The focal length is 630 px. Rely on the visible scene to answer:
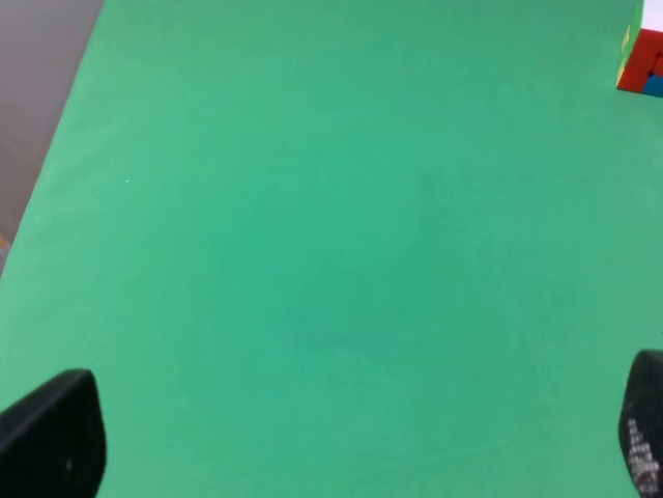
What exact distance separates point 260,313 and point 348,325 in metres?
0.055

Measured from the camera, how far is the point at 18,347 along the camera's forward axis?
0.384 meters

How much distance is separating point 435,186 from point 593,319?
0.432 feet

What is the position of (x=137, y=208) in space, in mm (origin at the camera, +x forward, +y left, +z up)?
(436, 133, 26)

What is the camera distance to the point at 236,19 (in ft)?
1.781

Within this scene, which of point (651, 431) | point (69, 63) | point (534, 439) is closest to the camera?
point (651, 431)

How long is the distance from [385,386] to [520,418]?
0.243ft

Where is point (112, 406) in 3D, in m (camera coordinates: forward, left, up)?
(0.360, 0.123, -0.091)

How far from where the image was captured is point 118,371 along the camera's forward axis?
0.371 meters

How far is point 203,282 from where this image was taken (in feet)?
1.315

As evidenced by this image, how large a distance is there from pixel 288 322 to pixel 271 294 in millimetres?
23

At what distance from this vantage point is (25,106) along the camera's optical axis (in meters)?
0.645

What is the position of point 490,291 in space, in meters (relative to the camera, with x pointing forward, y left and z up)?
(0.387, -0.098, -0.028)

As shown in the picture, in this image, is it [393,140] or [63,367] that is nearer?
[63,367]

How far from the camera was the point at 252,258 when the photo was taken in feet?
1.340

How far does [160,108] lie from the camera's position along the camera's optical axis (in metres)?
0.488

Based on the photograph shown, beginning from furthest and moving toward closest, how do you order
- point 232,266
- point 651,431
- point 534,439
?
point 232,266
point 534,439
point 651,431

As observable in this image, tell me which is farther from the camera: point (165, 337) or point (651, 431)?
point (165, 337)

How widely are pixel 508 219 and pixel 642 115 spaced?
13.8cm

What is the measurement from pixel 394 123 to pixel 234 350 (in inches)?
8.11

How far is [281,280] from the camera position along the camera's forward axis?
0.398 meters

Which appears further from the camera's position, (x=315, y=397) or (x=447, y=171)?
(x=447, y=171)

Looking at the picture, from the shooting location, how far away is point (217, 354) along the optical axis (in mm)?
373
